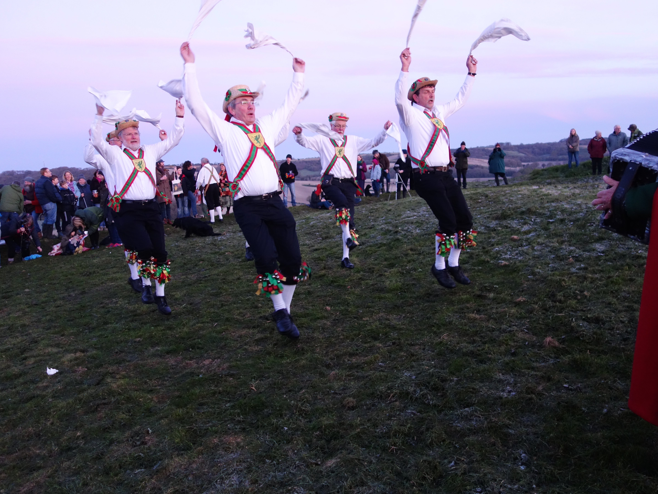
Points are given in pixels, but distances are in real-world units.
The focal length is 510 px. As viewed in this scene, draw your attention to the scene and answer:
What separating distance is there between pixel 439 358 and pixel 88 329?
460 cm

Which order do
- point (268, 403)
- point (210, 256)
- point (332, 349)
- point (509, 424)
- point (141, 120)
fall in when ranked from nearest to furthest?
1. point (509, 424)
2. point (268, 403)
3. point (332, 349)
4. point (141, 120)
5. point (210, 256)

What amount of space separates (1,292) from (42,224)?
613 cm

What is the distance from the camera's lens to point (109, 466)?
10.8 feet

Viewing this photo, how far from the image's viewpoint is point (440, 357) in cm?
435

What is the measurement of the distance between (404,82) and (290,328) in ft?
9.82

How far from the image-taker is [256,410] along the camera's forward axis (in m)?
3.85

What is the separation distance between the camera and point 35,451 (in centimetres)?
365

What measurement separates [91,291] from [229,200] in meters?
9.56

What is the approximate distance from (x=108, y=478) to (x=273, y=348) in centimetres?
213

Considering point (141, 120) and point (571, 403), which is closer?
point (571, 403)

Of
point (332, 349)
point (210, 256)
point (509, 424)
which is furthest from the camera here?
point (210, 256)

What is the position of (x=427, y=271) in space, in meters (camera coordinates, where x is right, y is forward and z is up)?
(1.41, 7.17, -0.35)

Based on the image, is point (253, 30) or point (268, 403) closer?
point (268, 403)

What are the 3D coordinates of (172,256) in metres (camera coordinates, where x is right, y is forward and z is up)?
(-3.48, 11.42, -0.22)

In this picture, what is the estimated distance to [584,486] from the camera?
2.57 m

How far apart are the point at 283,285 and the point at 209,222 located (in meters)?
12.2

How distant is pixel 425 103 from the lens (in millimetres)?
6018

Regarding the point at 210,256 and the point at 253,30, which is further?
the point at 210,256

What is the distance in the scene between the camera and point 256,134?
5128 millimetres

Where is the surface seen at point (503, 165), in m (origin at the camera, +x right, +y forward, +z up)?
(7.41, 21.25, 3.45)

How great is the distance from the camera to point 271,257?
5088 mm

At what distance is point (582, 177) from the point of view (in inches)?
745
